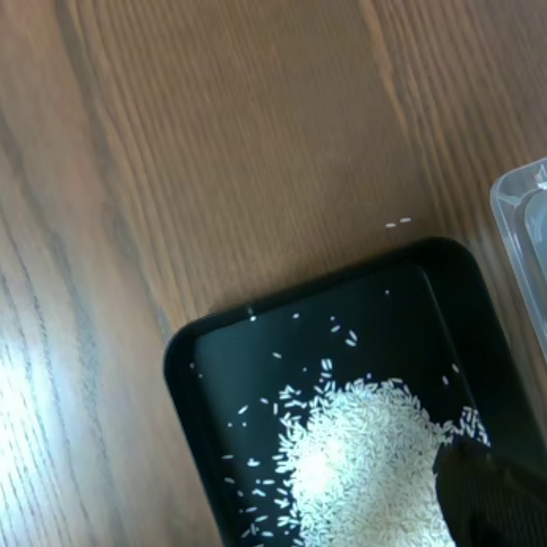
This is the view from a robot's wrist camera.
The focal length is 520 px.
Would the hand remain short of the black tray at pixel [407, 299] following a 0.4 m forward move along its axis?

No.

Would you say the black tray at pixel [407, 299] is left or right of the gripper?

Right.

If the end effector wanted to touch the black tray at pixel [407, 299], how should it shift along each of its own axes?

Right by 0.125 m, down by 0.077 m, forward by 0.215 m.

